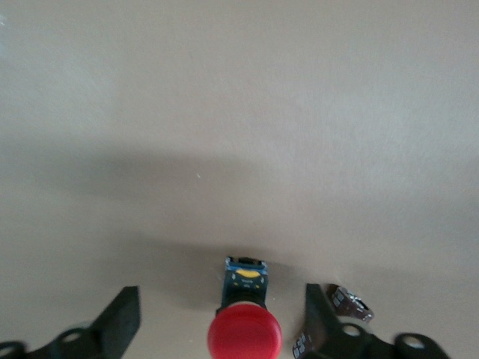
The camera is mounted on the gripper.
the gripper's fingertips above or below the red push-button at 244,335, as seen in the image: above
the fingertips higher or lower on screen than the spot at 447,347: higher
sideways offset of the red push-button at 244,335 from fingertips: right by 0.5 inches
